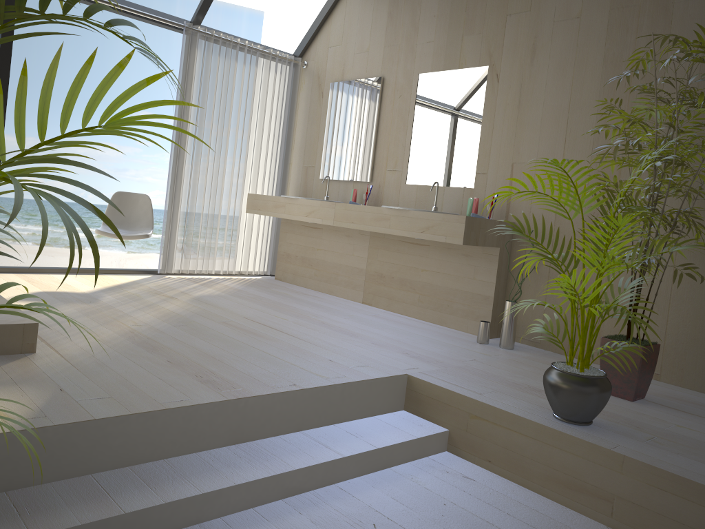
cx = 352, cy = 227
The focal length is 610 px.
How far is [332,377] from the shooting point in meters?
2.64

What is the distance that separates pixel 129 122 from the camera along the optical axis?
1047 mm

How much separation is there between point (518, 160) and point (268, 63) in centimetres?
261

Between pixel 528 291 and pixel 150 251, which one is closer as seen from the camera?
pixel 528 291

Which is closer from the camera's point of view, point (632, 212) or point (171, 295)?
point (632, 212)

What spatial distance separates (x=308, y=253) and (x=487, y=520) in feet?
11.5

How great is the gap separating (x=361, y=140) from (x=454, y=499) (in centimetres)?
341

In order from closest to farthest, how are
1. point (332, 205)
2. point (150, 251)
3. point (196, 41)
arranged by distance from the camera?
point (332, 205)
point (196, 41)
point (150, 251)

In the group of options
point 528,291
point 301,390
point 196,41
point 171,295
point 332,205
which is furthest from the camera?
point 196,41

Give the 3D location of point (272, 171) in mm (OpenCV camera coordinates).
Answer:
(-743, -523, 5694)

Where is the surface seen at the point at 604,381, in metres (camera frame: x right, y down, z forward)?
(0.97, 0.59, 2.34)

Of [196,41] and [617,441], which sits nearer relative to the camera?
[617,441]

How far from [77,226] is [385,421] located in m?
13.3

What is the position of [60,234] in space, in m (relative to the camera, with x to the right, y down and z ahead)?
(-6.72, 0.15, 14.00)

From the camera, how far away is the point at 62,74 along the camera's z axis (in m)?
13.7

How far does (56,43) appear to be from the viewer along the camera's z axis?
44.7 feet

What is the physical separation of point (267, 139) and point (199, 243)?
1.15 m

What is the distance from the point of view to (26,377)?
7.18 ft

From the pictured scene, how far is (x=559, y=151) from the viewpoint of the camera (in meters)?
3.83

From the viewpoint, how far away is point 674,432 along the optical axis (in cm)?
242

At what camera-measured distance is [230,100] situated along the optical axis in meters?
5.32

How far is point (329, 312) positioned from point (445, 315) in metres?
0.81

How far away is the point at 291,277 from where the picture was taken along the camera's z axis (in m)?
5.55
